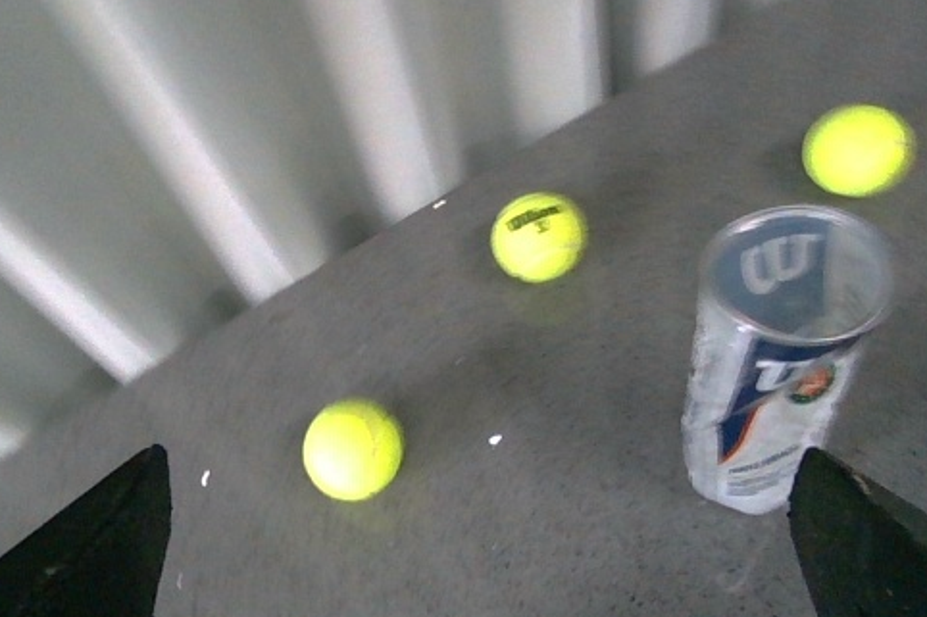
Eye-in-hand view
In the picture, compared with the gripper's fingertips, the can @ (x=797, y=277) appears higher.
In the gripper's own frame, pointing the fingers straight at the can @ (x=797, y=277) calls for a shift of 17.2 cm to the right and 8.8 cm down.
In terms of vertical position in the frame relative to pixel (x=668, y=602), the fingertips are further up.
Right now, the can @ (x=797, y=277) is 30.3 cm from the gripper tips.
